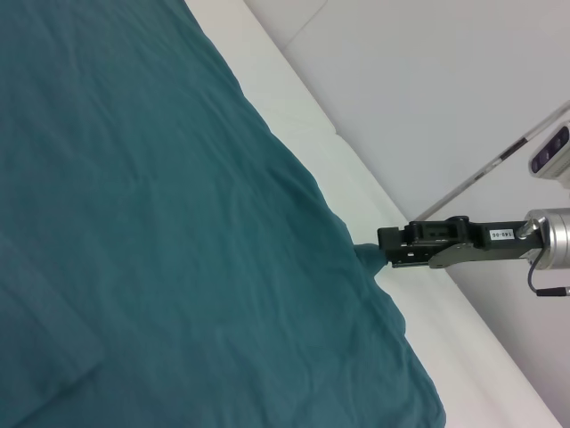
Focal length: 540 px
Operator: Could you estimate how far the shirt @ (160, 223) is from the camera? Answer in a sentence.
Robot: The shirt @ (160, 223) sits about 34.5 cm away.
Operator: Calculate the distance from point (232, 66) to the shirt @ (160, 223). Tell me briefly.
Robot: About 38.2 cm apart.
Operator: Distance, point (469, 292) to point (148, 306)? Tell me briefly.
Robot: approx 62.2 cm
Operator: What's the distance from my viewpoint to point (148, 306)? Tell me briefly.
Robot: Around 28.8 cm.
